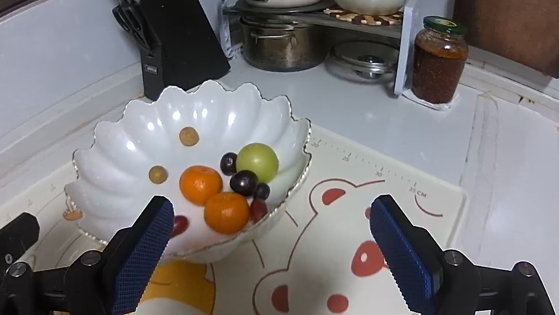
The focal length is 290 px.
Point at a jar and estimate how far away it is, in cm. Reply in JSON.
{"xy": [441, 50], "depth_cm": 40.7}
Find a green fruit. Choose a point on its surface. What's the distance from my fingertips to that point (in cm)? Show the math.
Where the fingertips would meet: pixel (273, 198), depth ≈ 12.9 cm
Green fruit: pixel (258, 159), depth ≈ 30.5 cm
Forward = object depth − fingertip depth = 30.5 − 12.9 = 17.6 cm
Right of the fingertips ≈ -1.5 cm
Down from the fingertips ≈ 0.7 cm
Total distance = √(forward² + right² + down²) = √(17.6² + (-1.5)² + 0.7²) = 17.7 cm
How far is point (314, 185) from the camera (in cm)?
33.4
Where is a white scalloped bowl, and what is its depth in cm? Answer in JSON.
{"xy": [110, 190], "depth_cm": 30.6}
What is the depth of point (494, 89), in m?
0.478
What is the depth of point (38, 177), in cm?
35.0
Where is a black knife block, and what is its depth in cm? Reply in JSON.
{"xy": [185, 56], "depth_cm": 49.3}
